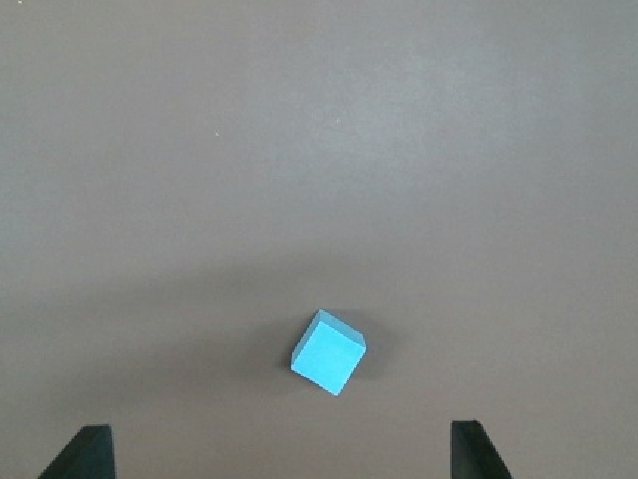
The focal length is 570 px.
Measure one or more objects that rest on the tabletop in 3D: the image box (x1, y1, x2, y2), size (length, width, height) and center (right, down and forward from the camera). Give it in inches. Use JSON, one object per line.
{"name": "light blue cube", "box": [291, 310, 366, 395], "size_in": [2.6, 2.5, 2.2], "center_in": [0.4, 4.7, 25.1]}

